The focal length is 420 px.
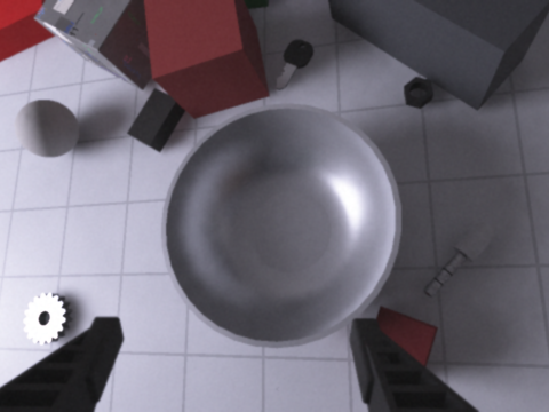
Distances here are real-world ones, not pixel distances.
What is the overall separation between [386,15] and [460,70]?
0.053m

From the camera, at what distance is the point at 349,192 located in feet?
0.835

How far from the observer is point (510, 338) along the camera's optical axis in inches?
8.85

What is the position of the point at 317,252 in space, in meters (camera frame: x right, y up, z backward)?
(0.026, -0.029, -0.258)

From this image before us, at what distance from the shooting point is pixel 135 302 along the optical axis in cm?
28.6

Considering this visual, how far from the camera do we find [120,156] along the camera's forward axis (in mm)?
316

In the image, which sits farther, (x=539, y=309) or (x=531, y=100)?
(x=531, y=100)

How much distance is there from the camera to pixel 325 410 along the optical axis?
240 millimetres

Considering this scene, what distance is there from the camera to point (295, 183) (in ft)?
0.889

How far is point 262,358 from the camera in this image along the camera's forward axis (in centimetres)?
25.6

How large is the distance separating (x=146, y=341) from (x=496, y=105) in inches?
10.52

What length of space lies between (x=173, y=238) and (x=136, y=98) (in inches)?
5.44

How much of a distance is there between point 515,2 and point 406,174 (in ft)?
0.337

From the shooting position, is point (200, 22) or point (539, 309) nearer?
point (539, 309)

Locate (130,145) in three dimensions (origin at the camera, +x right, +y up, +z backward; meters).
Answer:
(-0.109, 0.045, -0.316)

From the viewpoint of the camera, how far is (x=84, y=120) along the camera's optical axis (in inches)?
13.12
